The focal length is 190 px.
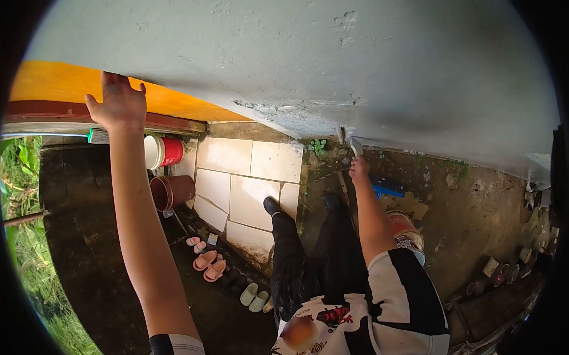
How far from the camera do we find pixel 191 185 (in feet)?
5.388

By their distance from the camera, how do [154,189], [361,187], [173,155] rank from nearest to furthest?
[361,187] → [154,189] → [173,155]

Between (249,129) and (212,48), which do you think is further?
(249,129)

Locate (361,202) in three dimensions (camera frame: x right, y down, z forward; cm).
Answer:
(23.5, 7.6, 52.8)

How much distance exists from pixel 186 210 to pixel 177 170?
0.441 m

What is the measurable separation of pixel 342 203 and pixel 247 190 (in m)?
0.772

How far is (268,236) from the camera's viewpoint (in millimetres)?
1579

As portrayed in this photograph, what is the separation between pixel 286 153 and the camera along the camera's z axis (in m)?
1.399

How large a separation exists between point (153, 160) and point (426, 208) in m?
2.333

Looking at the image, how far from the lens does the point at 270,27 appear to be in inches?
4.50

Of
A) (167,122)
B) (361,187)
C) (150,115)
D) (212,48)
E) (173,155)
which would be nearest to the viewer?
(212,48)

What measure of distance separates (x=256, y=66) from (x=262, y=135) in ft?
4.144

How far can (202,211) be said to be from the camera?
1.730 m

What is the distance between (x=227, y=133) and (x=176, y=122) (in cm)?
47.5

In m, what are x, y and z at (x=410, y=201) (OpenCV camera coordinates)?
(0.987, 0.192, 1.201)

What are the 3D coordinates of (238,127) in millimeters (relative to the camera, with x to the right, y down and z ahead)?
(-386, -417, 1477)

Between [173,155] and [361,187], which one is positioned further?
[173,155]

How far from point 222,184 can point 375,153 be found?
4.239 ft

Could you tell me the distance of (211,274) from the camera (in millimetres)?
1371

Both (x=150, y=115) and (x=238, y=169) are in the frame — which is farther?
(x=238, y=169)

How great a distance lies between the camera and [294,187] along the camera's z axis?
1.413 meters

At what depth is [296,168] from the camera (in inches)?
54.96

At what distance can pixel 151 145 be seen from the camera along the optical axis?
1298 millimetres
